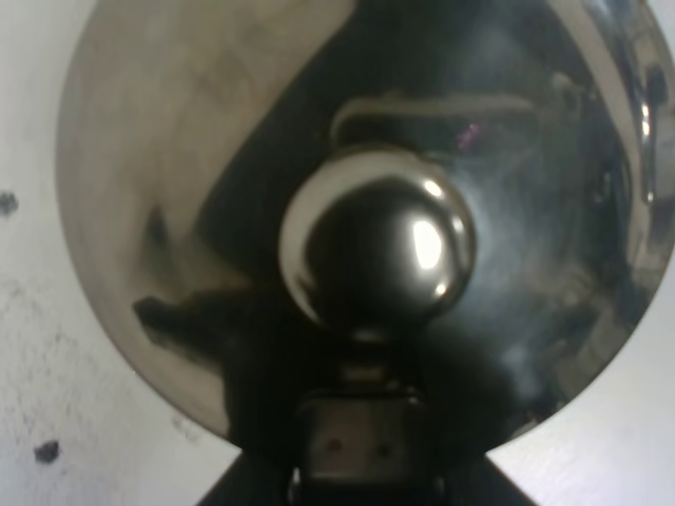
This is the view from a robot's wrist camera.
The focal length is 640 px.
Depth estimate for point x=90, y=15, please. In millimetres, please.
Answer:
I'd say 226 mm.
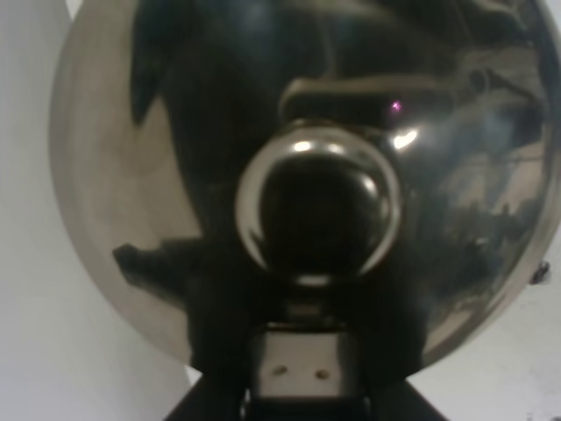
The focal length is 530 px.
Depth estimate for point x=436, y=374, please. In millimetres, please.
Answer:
I'd say 243 mm.
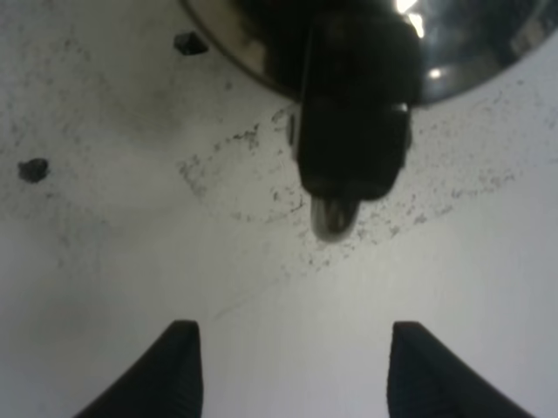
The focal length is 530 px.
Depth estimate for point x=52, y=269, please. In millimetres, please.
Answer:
I'd say 201 mm.
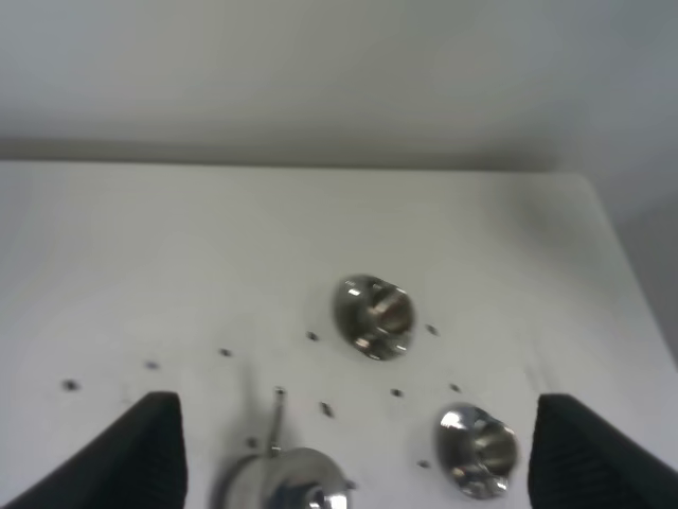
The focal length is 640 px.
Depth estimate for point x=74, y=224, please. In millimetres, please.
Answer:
I'd say 587 mm.
